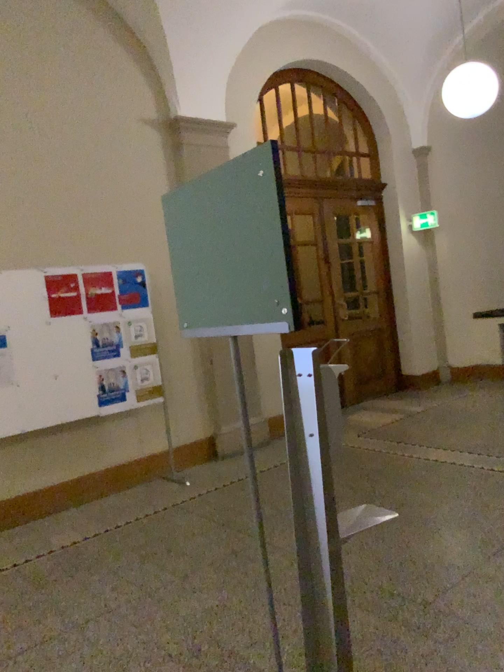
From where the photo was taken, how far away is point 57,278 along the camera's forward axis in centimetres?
439

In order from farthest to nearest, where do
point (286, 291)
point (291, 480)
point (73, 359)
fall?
1. point (73, 359)
2. point (291, 480)
3. point (286, 291)

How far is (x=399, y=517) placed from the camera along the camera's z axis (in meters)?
3.55

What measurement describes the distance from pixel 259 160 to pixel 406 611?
7.30 ft

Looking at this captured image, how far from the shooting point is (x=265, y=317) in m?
1.25

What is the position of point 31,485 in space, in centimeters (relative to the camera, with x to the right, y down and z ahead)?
(-174, 125, 447)

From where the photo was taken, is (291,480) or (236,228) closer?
(236,228)

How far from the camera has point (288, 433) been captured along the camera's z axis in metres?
1.62

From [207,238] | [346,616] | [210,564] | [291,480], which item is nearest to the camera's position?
[207,238]

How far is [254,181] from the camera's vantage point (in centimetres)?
122

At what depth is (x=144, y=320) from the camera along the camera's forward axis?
491cm

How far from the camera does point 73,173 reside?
489cm

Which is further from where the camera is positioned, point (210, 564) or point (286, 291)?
point (210, 564)

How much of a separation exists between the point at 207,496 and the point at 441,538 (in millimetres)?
1852

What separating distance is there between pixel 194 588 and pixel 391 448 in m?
2.50

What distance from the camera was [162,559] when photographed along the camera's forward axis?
338cm

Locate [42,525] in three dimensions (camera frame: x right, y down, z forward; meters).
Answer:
(-1.55, 1.46, 4.18)

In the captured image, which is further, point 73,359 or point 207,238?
point 73,359

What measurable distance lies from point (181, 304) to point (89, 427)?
3501 millimetres

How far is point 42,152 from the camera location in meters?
4.66

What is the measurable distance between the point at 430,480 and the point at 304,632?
2.16 metres

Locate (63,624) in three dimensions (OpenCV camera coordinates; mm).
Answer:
(-934, 1473, 2797)

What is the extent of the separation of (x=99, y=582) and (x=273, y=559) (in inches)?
39.3
